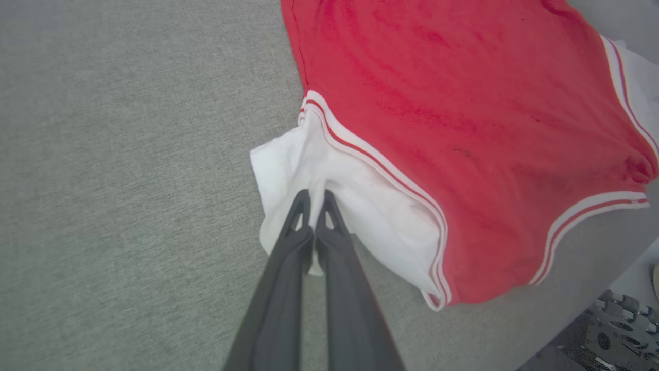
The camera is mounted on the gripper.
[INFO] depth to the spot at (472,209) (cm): 17.4
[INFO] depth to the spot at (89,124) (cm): 15.6
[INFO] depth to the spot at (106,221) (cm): 13.8
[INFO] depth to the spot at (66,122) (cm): 15.5
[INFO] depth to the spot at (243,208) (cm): 15.1
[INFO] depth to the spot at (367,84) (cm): 20.1
